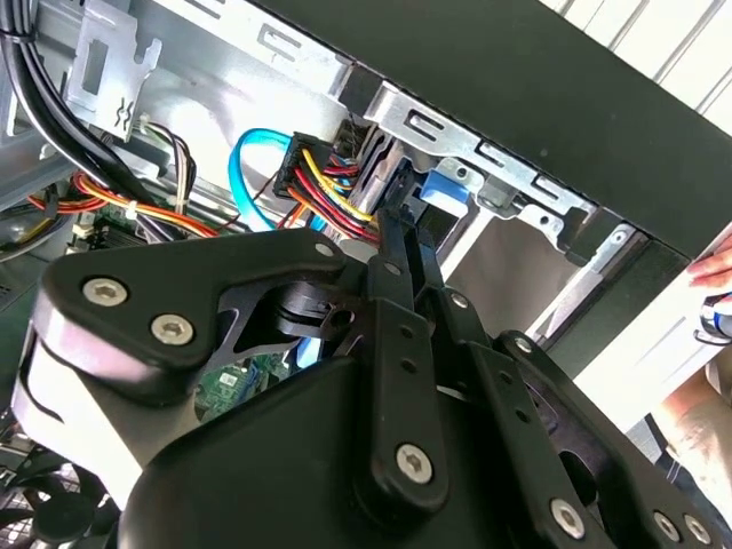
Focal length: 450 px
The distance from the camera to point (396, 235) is 14.9 cm.
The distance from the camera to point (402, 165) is 16.6 cm.
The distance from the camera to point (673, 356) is 39.8 cm.
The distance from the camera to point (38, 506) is 32.6 cm.
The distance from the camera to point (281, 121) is 29.6 cm.
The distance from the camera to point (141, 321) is 7.0 cm.
